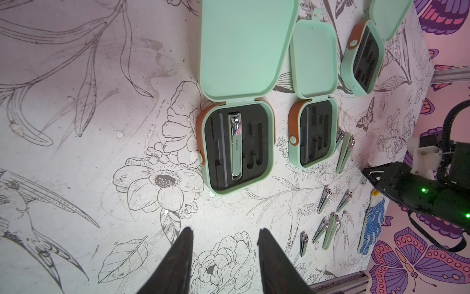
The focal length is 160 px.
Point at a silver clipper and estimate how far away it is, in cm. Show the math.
Position in the image: (237, 147)
Endpoints: (234, 112), (238, 179)
Apparent size = √((238 − 234)² + (179 − 112)²) = 67 px
Real size ≈ 8.5 cm
Depth = focal length × real size ÷ apparent size = 160 × 8.5 ÷ 67 = 20.3 cm
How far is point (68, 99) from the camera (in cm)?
14.1
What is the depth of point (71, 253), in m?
0.160
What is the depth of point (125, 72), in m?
0.157
